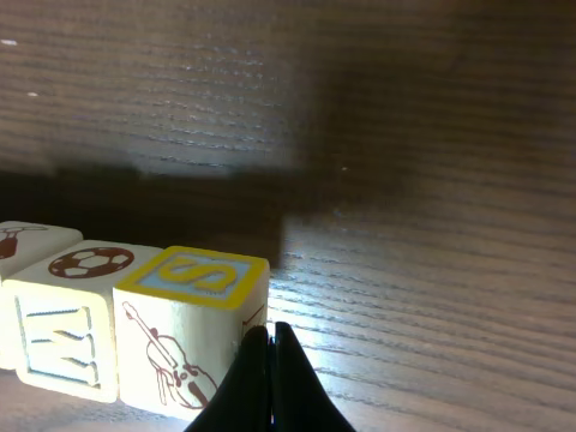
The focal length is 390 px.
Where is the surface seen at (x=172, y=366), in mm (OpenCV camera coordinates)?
(-26, 34, 87)

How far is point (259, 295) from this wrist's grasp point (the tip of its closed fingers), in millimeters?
15

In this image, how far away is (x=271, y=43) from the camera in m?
0.12

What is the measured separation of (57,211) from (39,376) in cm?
6.0

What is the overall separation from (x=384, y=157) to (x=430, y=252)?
0.110ft

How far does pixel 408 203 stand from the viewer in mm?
123

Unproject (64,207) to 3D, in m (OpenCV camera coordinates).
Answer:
(-0.079, -0.003, 0.132)

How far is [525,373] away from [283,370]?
102mm

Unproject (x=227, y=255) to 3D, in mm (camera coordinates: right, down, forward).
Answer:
(-17, 11, 108)

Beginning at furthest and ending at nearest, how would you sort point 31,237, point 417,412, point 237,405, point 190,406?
point 417,412, point 31,237, point 190,406, point 237,405

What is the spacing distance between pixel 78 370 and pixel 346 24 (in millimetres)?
117

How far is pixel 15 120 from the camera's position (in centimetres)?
12.6

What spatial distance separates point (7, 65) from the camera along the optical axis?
0.399ft

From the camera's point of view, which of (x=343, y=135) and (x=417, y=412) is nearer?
(x=343, y=135)

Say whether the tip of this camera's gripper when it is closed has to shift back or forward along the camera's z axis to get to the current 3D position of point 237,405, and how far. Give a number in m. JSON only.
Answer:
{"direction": "back", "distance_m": 0.035}

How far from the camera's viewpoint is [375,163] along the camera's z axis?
0.396 ft

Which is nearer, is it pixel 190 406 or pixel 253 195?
pixel 190 406

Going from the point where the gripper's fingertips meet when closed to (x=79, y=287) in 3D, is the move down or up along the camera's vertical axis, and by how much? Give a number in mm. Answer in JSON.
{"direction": "up", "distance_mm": 17}

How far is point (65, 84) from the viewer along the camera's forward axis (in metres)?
0.12

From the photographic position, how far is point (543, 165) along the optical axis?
0.12m

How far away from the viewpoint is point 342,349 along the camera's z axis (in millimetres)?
136

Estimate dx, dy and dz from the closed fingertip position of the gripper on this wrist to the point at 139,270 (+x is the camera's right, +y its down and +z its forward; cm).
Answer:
(-3.0, -2.1, 0.1)

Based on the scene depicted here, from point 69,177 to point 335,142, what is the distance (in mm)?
91

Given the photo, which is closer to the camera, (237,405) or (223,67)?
(237,405)

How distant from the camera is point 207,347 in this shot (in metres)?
0.08

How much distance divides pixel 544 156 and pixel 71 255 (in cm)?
14.0

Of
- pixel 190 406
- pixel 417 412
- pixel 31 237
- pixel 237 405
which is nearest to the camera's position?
pixel 237 405
